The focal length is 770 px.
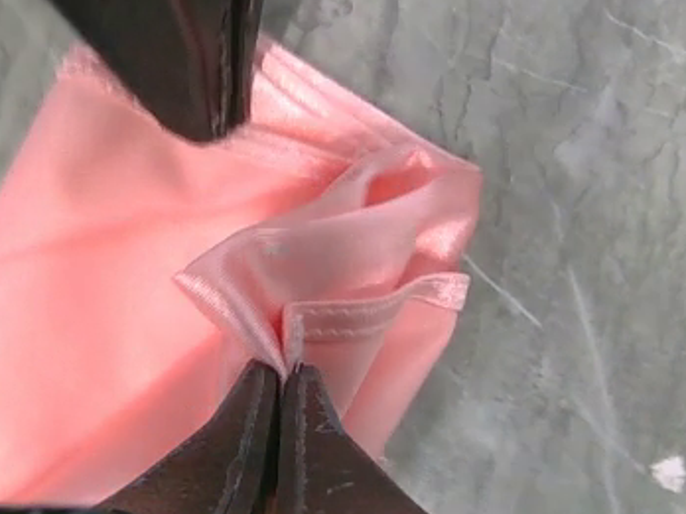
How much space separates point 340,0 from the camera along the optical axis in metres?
0.178

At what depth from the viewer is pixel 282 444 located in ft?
0.328

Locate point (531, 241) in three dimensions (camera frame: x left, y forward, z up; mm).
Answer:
(-44, 183, 4)

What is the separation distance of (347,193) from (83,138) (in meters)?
0.058

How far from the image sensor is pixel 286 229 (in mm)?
148

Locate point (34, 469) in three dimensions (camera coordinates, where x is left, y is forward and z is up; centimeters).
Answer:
(6.6, 16.0, -4.5)

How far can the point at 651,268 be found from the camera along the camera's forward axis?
187 millimetres

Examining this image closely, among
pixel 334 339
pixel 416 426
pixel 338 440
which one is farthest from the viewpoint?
pixel 416 426

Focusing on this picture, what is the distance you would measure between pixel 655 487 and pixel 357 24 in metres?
0.131

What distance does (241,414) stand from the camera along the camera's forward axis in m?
0.109

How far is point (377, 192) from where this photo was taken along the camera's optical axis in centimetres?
16.7

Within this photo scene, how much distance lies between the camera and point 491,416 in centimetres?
18.2

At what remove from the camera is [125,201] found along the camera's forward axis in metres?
0.165

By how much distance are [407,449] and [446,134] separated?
7.4 centimetres

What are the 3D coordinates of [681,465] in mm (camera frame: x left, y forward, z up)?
(-82, 188, -51)

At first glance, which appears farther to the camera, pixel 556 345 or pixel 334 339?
pixel 556 345

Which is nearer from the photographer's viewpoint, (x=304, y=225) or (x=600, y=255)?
(x=304, y=225)

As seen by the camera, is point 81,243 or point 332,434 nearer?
point 332,434

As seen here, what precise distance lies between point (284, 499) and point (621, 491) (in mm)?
132

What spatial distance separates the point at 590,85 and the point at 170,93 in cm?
9.9

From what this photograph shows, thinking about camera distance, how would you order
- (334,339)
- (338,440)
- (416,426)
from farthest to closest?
(416,426)
(334,339)
(338,440)

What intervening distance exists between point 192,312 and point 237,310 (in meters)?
0.029

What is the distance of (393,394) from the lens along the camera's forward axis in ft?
0.540
